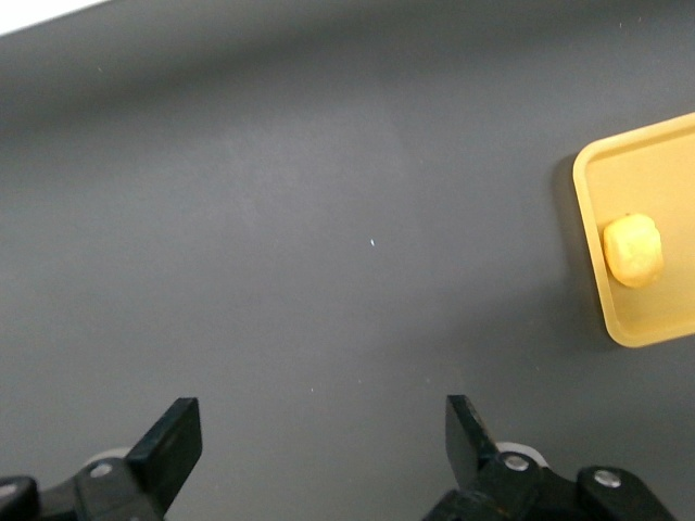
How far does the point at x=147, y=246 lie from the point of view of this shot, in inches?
22.6
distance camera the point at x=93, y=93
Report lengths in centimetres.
55.5
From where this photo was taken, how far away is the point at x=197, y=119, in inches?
21.8
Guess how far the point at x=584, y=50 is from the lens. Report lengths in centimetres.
52.1
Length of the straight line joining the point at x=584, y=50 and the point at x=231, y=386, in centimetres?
64.0
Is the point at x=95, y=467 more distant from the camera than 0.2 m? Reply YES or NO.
NO
